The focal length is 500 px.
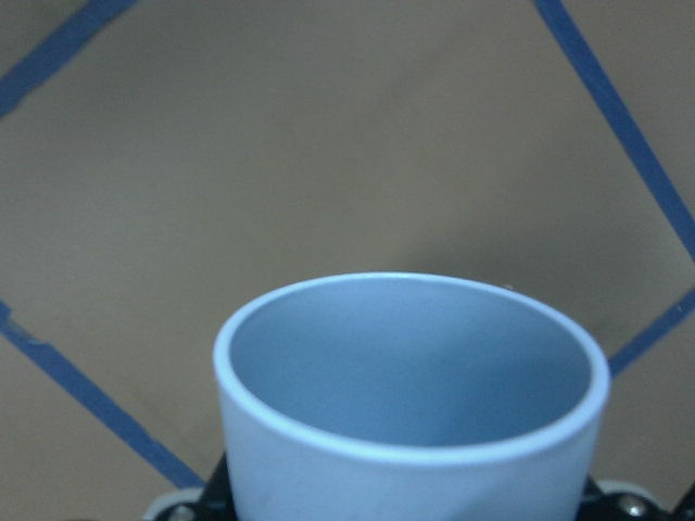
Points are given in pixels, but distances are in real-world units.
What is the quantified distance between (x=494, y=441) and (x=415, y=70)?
13.7 centimetres

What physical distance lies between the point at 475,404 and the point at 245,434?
0.276 ft

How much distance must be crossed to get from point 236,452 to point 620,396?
20.4 cm

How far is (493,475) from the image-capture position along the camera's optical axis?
97 mm

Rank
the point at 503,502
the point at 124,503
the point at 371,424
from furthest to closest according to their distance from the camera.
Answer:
the point at 124,503 → the point at 371,424 → the point at 503,502

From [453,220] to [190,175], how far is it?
0.106 m

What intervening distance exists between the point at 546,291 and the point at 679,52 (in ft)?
0.375

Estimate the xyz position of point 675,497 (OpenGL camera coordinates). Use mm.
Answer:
(169, -122, -259)

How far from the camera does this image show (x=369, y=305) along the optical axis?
152mm

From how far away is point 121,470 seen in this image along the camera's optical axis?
20.9cm

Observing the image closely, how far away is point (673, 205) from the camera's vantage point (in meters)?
0.225

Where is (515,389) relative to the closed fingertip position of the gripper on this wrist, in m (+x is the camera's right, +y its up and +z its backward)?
(0.046, 0.013, -0.016)

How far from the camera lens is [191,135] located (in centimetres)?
18.7

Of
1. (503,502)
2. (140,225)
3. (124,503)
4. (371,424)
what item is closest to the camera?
(503,502)

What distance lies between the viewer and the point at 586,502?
111mm

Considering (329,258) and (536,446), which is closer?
(536,446)

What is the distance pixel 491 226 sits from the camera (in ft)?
0.698

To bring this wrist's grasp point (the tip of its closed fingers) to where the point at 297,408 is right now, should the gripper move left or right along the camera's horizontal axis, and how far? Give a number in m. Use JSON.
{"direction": "left", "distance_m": 0.027}

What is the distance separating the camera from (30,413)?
199mm

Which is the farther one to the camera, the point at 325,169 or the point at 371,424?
the point at 325,169

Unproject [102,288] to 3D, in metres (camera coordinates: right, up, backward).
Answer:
(-0.094, -0.010, -0.193)

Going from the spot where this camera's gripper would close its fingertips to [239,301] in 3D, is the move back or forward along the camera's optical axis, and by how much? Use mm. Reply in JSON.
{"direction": "forward", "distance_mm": 42}

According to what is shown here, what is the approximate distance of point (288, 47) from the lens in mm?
186

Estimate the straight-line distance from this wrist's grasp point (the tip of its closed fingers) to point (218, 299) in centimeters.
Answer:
8.7

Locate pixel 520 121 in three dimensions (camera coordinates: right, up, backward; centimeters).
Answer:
(7.0, 5.8, -20.5)
